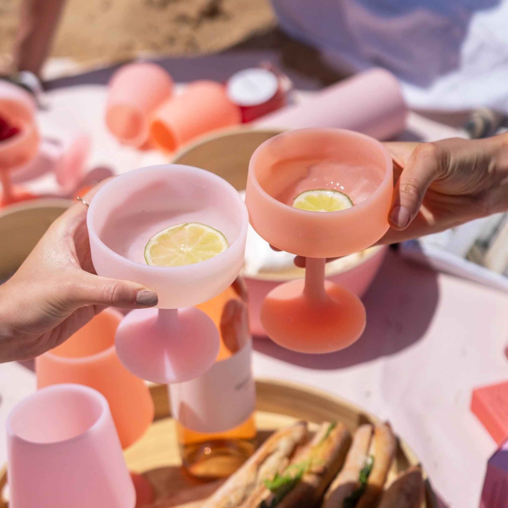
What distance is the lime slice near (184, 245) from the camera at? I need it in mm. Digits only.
633
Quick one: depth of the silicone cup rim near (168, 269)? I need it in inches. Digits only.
22.9
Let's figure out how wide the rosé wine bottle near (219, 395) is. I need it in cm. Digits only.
7.5
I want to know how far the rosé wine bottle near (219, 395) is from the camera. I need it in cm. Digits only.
78.9
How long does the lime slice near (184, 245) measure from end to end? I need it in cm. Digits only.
5.6
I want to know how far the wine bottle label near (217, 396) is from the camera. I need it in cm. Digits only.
78.9
